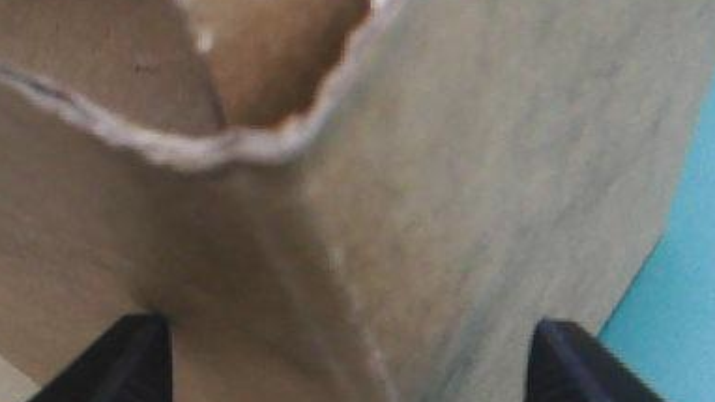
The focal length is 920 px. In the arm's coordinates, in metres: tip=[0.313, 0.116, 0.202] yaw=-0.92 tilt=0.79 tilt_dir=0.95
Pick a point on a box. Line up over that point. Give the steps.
Box: pixel (528, 109)
Spot straight below the gripper: (348, 382)
Gap right in the picture ≈ 0.026 m
Gap up in the picture ≈ 0.029 m
Picture right, in the arm's axes = (cos(yaw), sin(yaw)) = (cos(-0.92), sin(-0.92)) = (0.606, -0.796)
Picture up, in the arm's axes = (-sin(yaw), cos(yaw)) = (0.796, 0.606)
Move = gap right × picture right + gap up × picture up = 0.026 × (0.606, -0.796) + 0.029 × (0.796, 0.606) = (0.039, -0.003) m
New position = tip + move = (0.313, 0.116) + (0.039, -0.003) = (0.352, 0.113) m
Distance to move = √(0.039² + (-0.003)²) = 0.039 m
Already lined up (within 0.02 m)? 0.039 ≥ 0.02, so no
